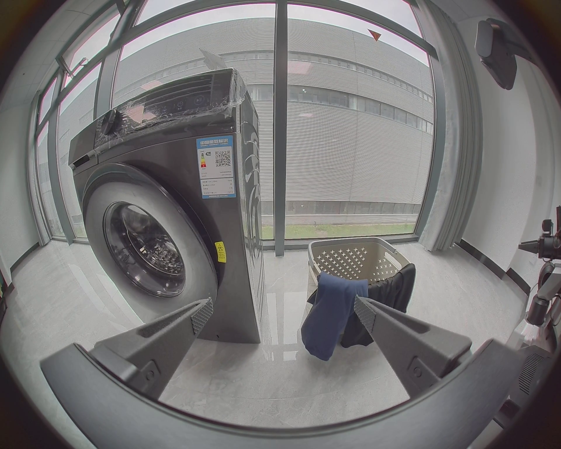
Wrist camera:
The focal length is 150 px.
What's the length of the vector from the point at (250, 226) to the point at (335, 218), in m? About 0.976 m
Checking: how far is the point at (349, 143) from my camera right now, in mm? About 953 mm
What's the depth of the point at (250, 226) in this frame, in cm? About 36.3 cm
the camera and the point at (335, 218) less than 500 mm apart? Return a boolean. False
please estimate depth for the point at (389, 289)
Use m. About 0.406 m
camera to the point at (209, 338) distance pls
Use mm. About 501 mm
